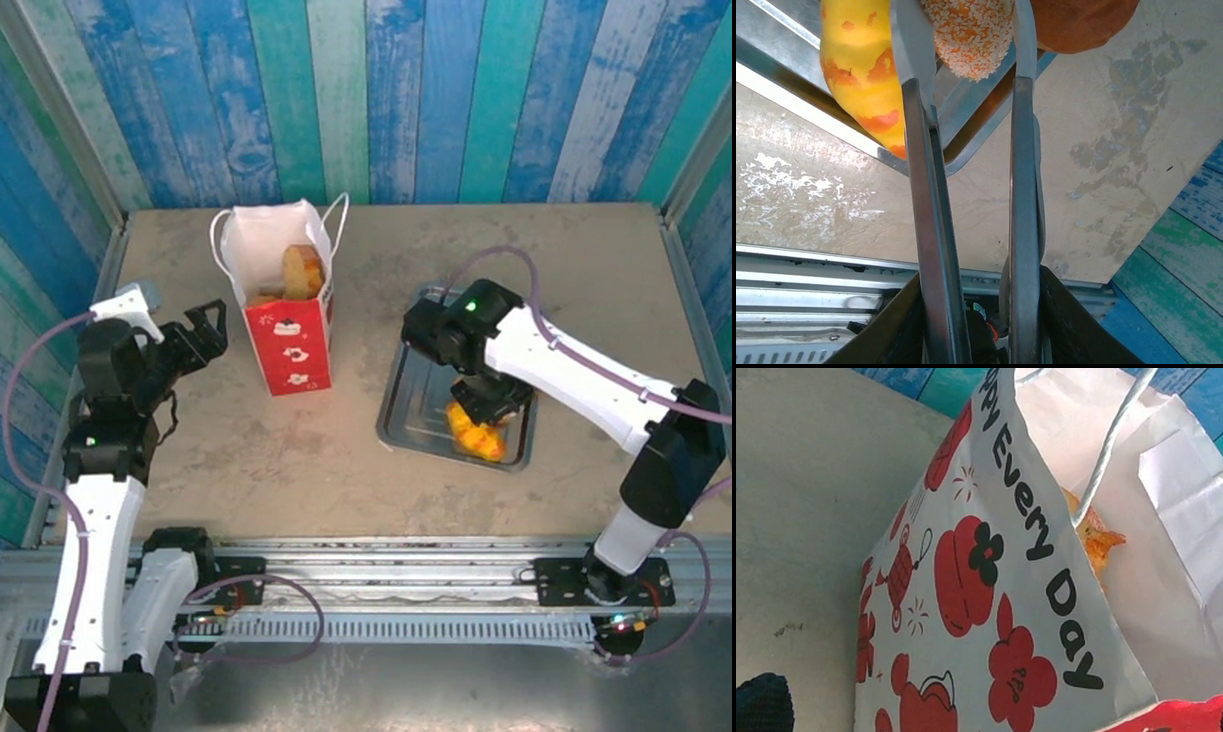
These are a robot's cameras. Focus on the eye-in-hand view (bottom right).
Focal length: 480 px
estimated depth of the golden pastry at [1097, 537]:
31.4 cm
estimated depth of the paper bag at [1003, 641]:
19.4 cm
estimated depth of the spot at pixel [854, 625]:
39.0 cm
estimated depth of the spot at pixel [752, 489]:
41.0 cm
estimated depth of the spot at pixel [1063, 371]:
26.4 cm
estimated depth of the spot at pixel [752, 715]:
8.5 cm
